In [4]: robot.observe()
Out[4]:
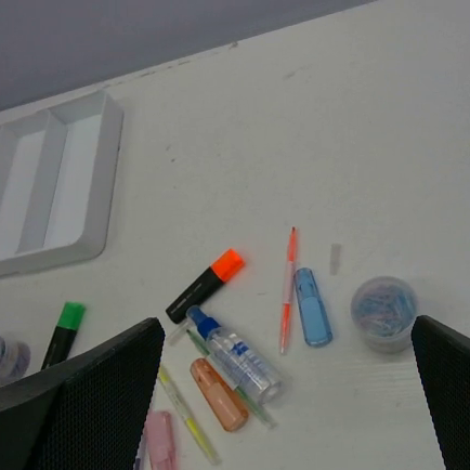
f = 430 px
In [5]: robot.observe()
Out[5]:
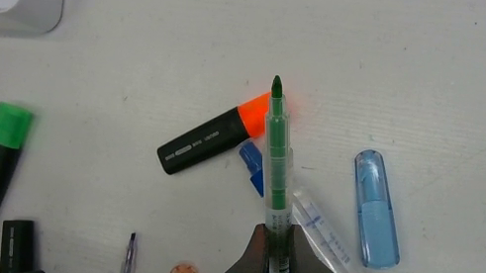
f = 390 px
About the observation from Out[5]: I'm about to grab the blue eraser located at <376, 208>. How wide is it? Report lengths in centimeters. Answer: 2.4
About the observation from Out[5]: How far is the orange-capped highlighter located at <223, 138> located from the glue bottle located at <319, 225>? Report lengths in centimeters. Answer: 9.5
